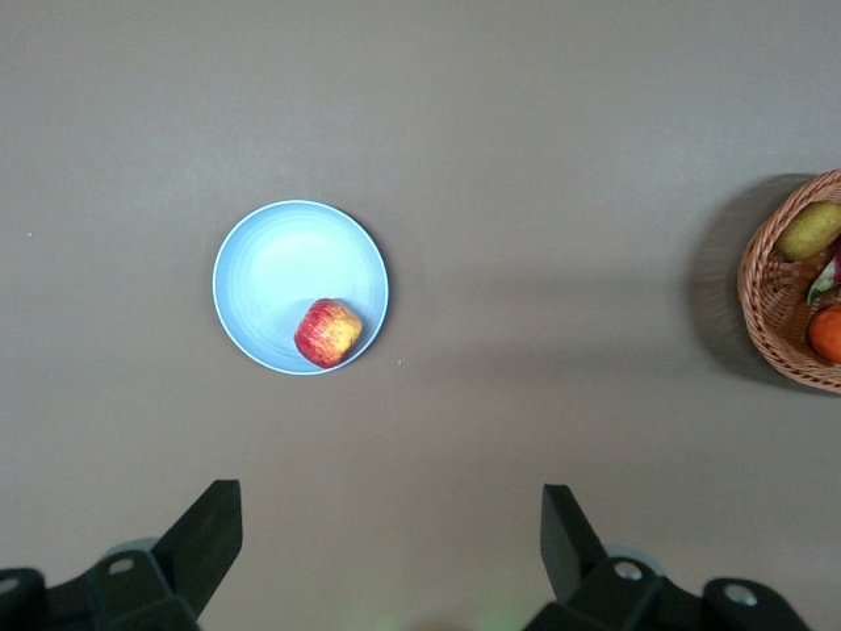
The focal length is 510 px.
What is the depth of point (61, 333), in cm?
60.6
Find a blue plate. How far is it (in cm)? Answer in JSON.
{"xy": [296, 253], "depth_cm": 58.5}
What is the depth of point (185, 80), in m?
0.554
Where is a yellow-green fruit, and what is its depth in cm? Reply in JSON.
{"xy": [810, 233], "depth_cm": 52.9}
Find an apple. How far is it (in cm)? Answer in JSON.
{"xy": [329, 329], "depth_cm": 53.5}
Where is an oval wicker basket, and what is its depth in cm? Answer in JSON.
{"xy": [772, 283], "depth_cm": 58.7}
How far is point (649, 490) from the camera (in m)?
0.655
